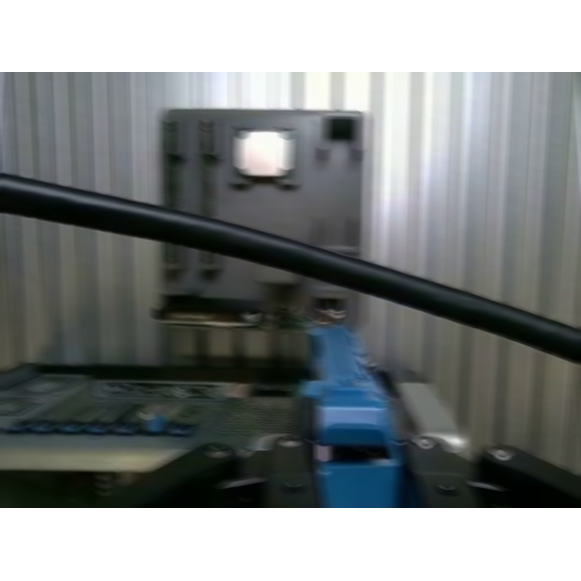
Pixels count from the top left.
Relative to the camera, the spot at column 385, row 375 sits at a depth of 435 millimeters.
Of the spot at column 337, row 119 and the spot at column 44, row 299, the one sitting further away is the spot at column 44, row 299.
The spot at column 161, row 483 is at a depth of 92 millimeters.
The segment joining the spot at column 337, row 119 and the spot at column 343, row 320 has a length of 196 millimeters.
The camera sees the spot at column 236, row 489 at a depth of 100 millimeters.
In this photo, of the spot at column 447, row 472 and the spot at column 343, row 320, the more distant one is the spot at column 343, row 320.
